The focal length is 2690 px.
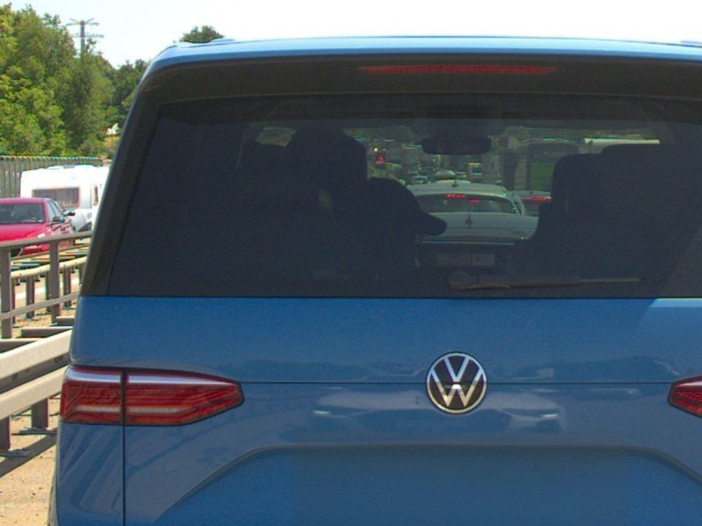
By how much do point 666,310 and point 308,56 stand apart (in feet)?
3.82

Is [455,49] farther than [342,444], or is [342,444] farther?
[455,49]

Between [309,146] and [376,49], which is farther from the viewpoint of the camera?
[376,49]

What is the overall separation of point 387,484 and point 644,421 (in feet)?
1.90

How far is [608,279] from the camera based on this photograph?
5651 millimetres

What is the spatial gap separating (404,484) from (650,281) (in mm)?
680

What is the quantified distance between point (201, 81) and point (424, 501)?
3.26 feet

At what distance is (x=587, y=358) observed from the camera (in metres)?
5.63

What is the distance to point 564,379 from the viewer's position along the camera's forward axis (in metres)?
5.61

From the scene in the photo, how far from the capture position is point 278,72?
5685 millimetres

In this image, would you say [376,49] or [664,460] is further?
[376,49]

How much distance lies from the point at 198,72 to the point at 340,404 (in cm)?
76

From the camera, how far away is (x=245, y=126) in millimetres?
5701

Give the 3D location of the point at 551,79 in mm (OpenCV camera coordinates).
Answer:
(426, -387, 5684)

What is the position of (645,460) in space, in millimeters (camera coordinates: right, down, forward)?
(616, 412, 5617)

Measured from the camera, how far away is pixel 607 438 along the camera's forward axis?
5.63 metres

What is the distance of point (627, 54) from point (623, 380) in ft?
3.47

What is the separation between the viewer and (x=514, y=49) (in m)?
6.03

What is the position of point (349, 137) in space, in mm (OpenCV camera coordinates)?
(-3, -266, 5744)

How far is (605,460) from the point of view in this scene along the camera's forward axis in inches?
221

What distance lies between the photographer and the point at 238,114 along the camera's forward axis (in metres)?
5.83
